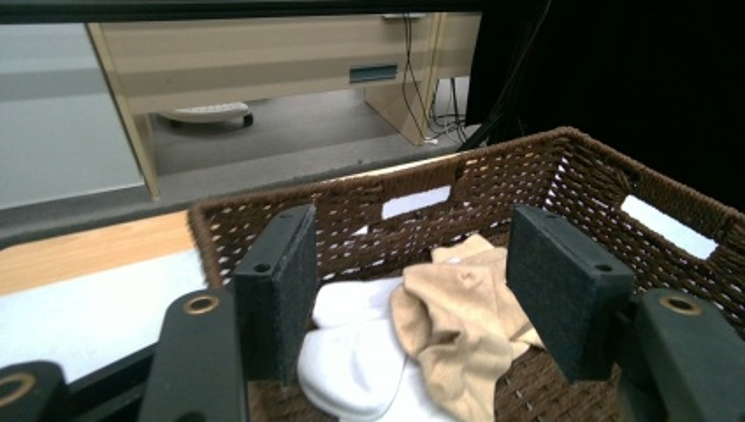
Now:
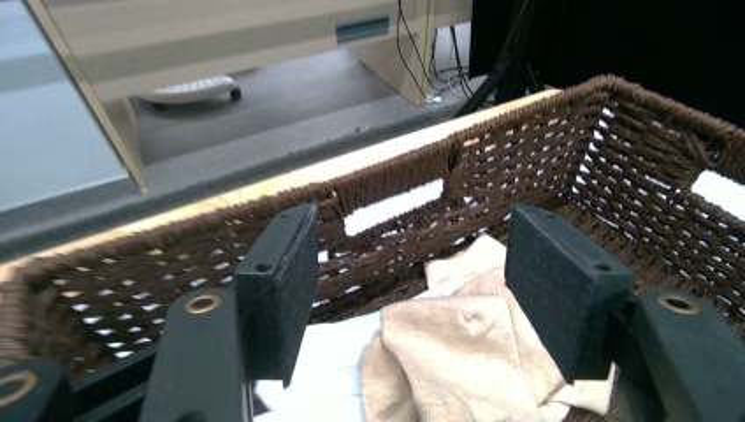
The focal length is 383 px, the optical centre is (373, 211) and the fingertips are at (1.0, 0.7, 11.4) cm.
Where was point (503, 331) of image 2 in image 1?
[487, 288]
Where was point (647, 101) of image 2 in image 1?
[593, 145]
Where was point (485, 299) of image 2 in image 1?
[476, 266]
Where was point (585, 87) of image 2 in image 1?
[552, 133]
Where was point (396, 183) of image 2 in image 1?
[419, 184]
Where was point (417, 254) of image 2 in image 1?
[426, 241]
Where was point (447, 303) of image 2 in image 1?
[450, 266]
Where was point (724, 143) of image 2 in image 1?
[639, 176]
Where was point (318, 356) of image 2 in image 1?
[355, 299]
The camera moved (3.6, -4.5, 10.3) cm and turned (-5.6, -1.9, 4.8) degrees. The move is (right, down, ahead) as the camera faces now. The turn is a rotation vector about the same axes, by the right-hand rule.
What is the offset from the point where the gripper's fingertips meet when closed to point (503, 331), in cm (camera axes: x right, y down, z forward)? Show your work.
Match in image 1: (487, 288)
Lens distortion: small
Without the rotation = (487, 288) rotated by (5.6, 1.9, -4.8) degrees = (504, 240)
Disparity in y = 240 - 331 = -91 px
Pixels from centre = 240 - 211 = 29 px
Depth = (focal length * move down - pixels from centre * move ahead) / disparity = (383 * (-4.5) - 29 * 10.3) / (-91) = (-1723.5 - 298.7) / (-91) = -2022.2 / (-91) = 22.2 cm
Right of the camera = (x - centre x) * depth / focal length = (503 - 373) * 22.2 / 383 = 7.5 cm
Down from the camera = (y - centre y) * depth / focal length = (331 - 211) * 22.2 / 383 = 7.0 cm
Offset = (right, down, depth) - fingertips = (7.5, 7.0, 22.2) - (1.0, 0.7, 11.4) = (6.5, 6.3, 10.8) cm
Between the fingers? no
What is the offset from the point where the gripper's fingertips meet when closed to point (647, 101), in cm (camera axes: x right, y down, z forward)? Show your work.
Match in image 1: (593, 145)
Lens distortion: small
Without the rotation = (593, 145) rotated by (5.6, 1.9, -4.8) degrees = (608, 84)
Disparity in x = 608 - 647 = -39 px
Pixels from centre = 608 - 373 = 235 px
Depth = (focal length * move right - pixels from centre * move ahead) / disparity = (383 * 3.6 - 235 * 10.3) / (-39) = (1378.8 - 2420.5) / (-39) = -1041.7 / (-39) = 26.7 cm
Right of the camera: about 19.4 cm
Down from the camera: about -7.8 cm
Offset = (right, down, depth) - fingertips = (19.4, -7.8, 26.7) - (1.0, 0.7, 11.4) = (18.4, -8.5, 15.3) cm
Between the fingers? no
